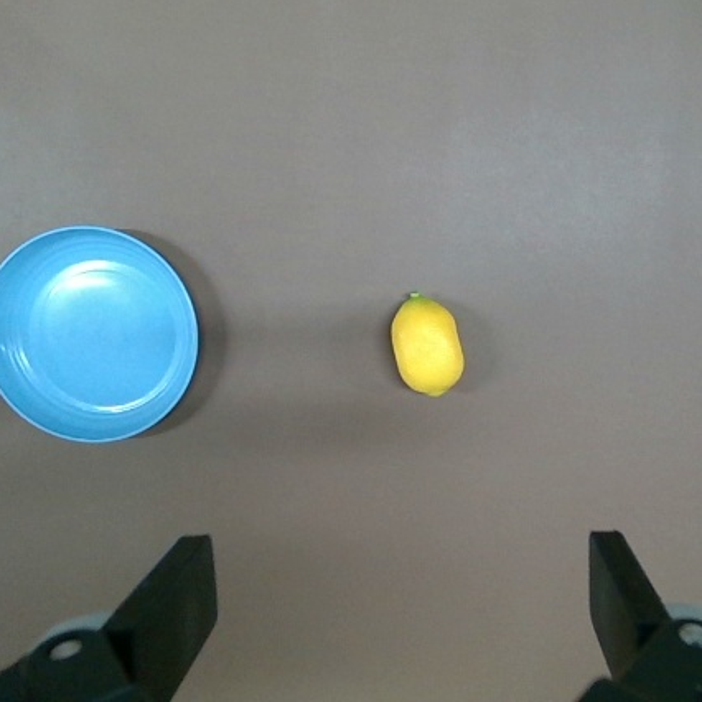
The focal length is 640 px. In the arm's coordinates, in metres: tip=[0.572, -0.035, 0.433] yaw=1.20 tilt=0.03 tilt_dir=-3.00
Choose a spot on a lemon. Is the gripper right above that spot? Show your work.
Lemon: pixel (429, 355)
Where the gripper would land: (436, 340)
Offset right in the picture: about -0.006 m
Offset up in the picture: about -0.012 m
Picture right, in the arm's axes = (cos(yaw), sin(yaw)) = (cos(1.20), sin(1.20)) = (0.362, 0.932)
Picture up, in the arm's axes = (-sin(yaw), cos(yaw)) = (-0.932, 0.362)
Move = offset right * picture right + offset up * picture up = -0.006 * (0.362, 0.932) + (-0.012) * (-0.932, 0.362) = (0.009, -0.010) m
Goal = tip + move = (0.572, -0.035) + (0.009, -0.010) = (0.581, -0.045) m
Length of the move = sqrt(0.009^2 + (-0.010)^2) = 0.013 m
Lined up (within 0.02 m)? 0.013 < 0.02, so yes
